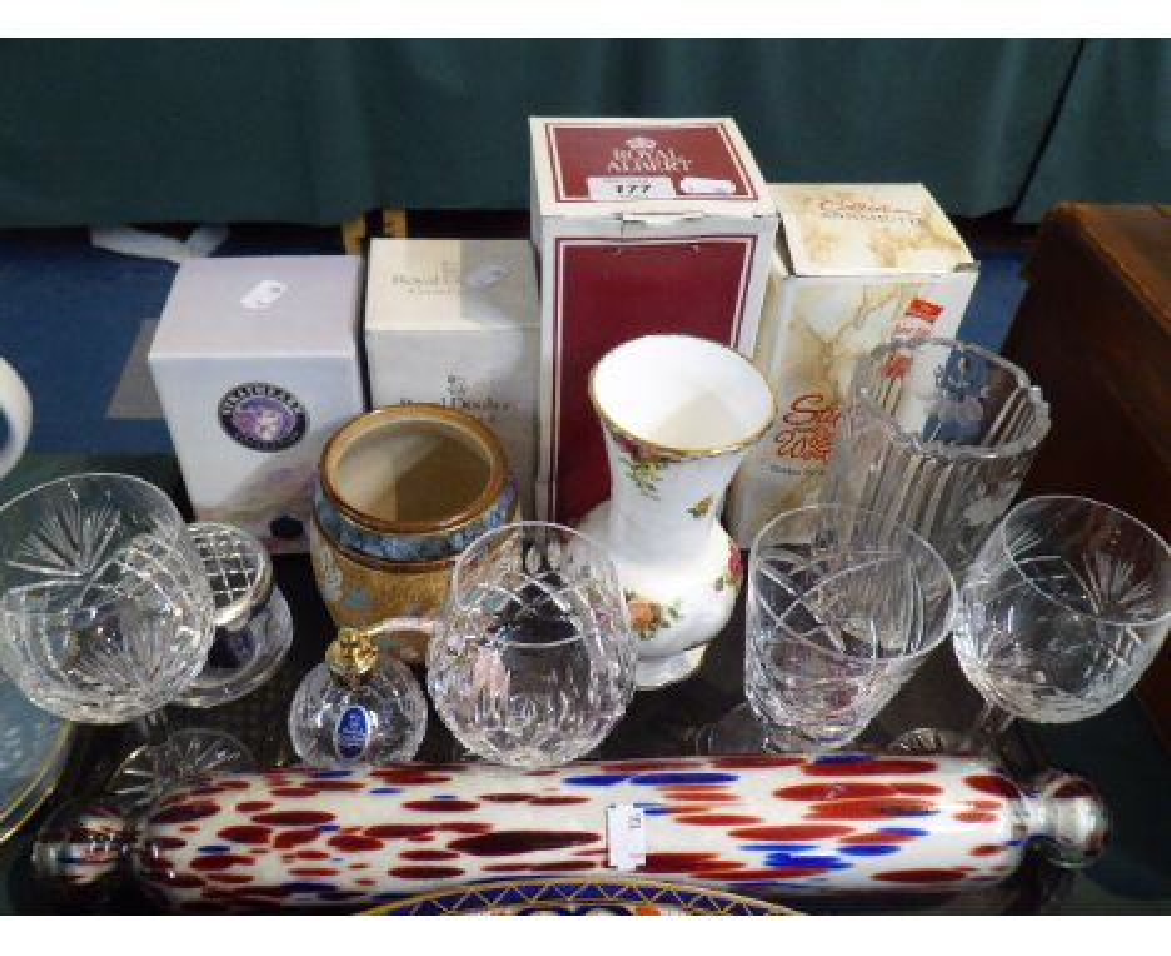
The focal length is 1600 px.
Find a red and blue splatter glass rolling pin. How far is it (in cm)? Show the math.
Location: (569, 829)
Edge pixels: (36, 852), (1102, 814)
Size in the image = √((1102 − 36)² + (852 − 814)²) = 1067 px
Physical size ≈ 37.2 cm
Distance = focal length × physical size ÷ size in the image = 1600 × 37.2 ÷ 1067 = 55.8 cm
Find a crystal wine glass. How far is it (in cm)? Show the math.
Location: (531, 646)
Edge pixels: (524, 767), (541, 524)
Size in the image = √((541 − 524)² + (767 − 524)²) = 244 px
Physical size ≈ 8.9 cm
Distance = focal length × physical size ÷ size in the image = 1600 × 8.9 ÷ 244 = 58.4 cm
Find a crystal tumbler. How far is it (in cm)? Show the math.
Location: (836, 621)
Edge pixels: (784, 749), (882, 516)
Size in the image = √((882 − 784)² + (749 − 516)²) = 253 px
Physical size ≈ 9.7 cm
Distance = focal length × physical size ÷ size in the image = 1600 × 9.7 ÷ 253 = 61.3 cm
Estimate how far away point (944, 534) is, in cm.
65.2
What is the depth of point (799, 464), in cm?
68.2
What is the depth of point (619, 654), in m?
0.582
